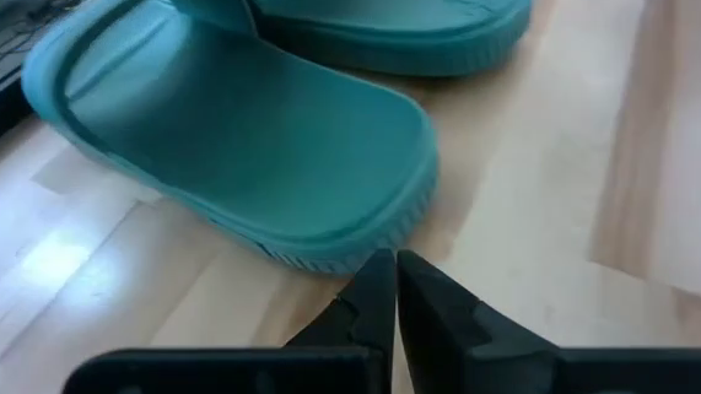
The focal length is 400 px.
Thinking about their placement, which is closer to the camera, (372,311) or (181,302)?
(372,311)

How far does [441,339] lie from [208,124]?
0.147 m

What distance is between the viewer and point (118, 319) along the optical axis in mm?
157

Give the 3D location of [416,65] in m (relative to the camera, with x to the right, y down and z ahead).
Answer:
(0.033, -0.064, 0.194)

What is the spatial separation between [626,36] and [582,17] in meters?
0.026

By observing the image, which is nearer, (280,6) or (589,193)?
(589,193)

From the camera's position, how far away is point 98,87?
0.654ft

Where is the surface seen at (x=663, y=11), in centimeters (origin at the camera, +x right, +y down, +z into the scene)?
(16.5, -9.8, 20.4)

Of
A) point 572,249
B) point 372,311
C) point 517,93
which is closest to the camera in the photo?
point 372,311

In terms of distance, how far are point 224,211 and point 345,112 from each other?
2.42 inches

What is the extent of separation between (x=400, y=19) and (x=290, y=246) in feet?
0.425

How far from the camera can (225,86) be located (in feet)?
0.618

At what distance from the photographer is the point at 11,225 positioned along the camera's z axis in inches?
7.83

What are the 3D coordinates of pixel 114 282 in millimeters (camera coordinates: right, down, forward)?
(-99, 36, 168)

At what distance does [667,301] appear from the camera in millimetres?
124

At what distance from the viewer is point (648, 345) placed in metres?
0.118

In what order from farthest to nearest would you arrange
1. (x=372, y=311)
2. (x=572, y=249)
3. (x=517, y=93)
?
1. (x=517, y=93)
2. (x=572, y=249)
3. (x=372, y=311)

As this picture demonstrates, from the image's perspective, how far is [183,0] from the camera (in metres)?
0.213

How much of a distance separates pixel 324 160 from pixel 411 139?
3.3 centimetres

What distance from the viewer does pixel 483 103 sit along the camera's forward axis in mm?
190

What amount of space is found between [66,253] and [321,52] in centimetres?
15.7

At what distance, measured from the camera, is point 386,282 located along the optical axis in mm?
83

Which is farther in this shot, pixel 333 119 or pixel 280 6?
pixel 280 6
